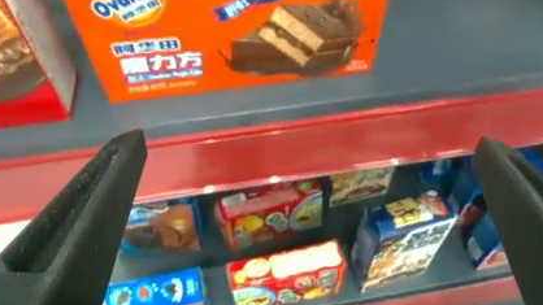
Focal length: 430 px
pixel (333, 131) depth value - 300 millimetres
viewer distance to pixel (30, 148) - 285 millimetres
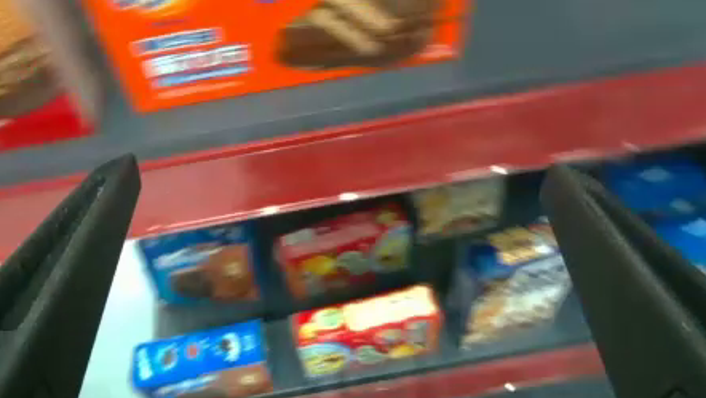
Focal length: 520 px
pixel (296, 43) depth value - 280 millimetres
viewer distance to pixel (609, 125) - 326 millimetres
